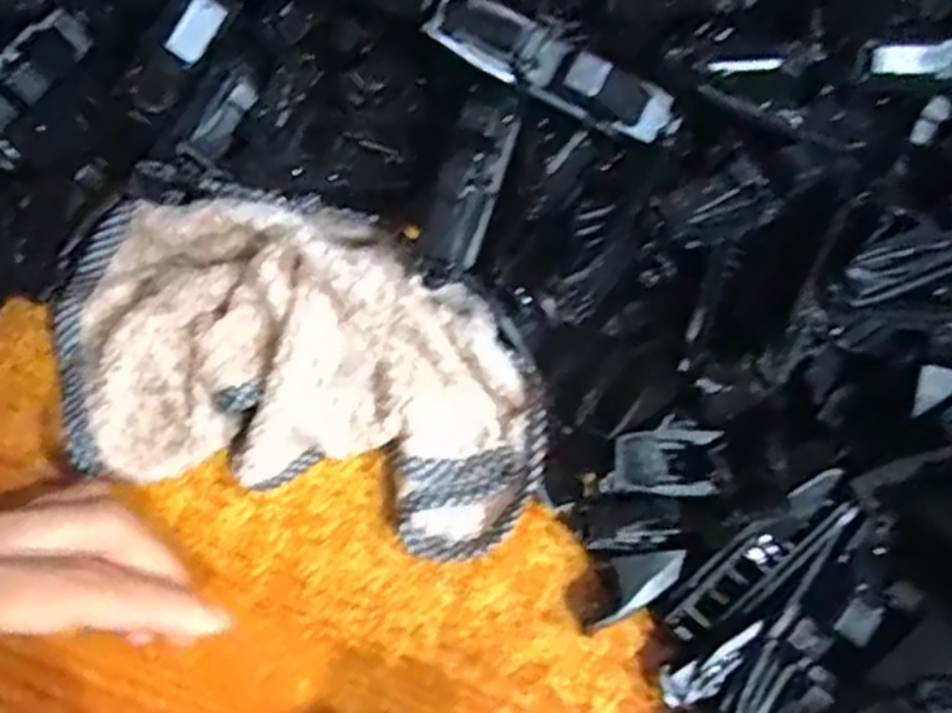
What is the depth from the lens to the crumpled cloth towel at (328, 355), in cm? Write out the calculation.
Opposite edges: (53, 309), (545, 429)
Real span across the view ~ 16.3 cm
Span in the image = sqrt((545 - 53)**2 + (429 - 309)**2) = 506 px
Focal length ~ 870 px
Depth = focal length * real span / span in the image = 870 * 16.3 / 506 = 28.0 cm
